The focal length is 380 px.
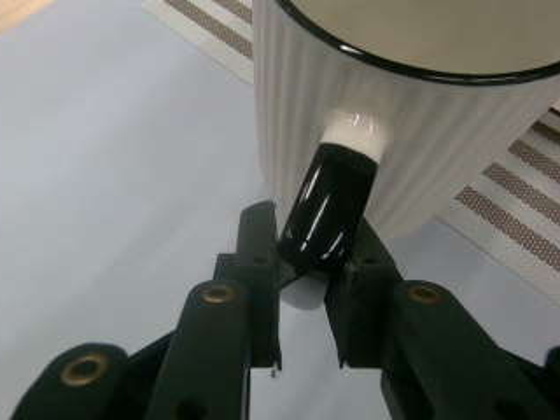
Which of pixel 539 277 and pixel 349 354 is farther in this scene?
pixel 539 277

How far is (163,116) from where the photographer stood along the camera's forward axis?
219mm

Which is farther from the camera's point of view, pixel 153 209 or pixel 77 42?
pixel 77 42

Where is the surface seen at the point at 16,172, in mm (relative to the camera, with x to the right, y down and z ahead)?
(-145, -21, 201)

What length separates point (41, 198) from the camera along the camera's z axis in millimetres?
195

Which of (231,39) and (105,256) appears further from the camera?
(231,39)

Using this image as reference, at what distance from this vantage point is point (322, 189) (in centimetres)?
7.1

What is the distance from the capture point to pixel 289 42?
71 millimetres

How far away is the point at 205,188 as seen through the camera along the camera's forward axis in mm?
200

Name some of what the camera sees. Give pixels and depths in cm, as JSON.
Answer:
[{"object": "striped mat", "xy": [536, 217], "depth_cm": 19.8}, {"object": "ribbed cream mug", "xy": [431, 132], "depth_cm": 9.1}]

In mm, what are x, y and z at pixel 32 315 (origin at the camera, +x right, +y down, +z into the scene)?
(-116, 49, 170)

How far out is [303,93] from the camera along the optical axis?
3.04 inches

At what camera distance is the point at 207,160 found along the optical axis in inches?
8.16

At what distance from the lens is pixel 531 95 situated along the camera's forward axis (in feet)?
0.261

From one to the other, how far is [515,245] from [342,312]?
15.3 centimetres

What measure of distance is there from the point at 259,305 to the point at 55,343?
141 millimetres

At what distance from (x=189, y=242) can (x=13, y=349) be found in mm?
92

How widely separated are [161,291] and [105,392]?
0.131 m
